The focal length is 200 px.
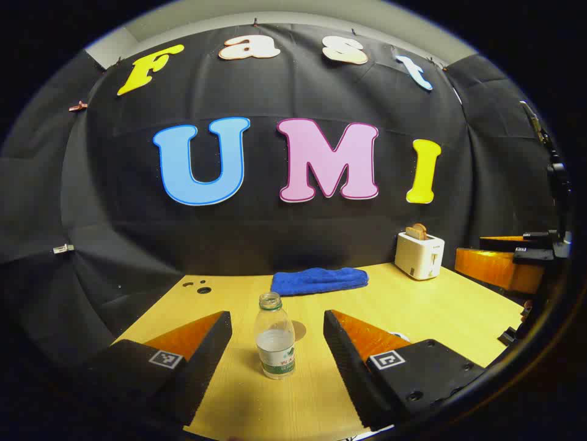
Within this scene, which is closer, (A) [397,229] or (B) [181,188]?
(B) [181,188]

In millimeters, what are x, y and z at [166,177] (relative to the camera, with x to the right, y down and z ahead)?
(-410, -161, 524)

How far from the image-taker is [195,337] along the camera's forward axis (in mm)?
94

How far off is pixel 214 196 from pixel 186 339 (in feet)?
1.78

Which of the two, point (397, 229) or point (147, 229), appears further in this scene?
point (397, 229)

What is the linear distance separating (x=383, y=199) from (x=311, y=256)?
357 mm

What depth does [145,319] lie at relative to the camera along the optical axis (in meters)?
0.36

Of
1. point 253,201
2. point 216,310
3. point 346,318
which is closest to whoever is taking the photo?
point 346,318

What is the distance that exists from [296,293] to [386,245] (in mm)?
436

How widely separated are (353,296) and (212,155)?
66.1 cm

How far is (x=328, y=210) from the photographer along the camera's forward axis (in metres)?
0.65

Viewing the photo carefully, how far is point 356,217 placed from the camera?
680mm

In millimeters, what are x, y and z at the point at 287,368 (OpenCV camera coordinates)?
(-2, 283, 241)

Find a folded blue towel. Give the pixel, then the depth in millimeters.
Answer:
(319, 280), 617 millimeters

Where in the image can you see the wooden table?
(432, 306)

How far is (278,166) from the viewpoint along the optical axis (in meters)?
0.59

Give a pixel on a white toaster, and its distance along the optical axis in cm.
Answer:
(420,254), 59.5 cm

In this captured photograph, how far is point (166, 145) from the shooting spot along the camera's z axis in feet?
1.62

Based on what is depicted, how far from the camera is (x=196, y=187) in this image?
1.814 feet

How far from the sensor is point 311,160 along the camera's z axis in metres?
0.59

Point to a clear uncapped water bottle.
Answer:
(274, 337)
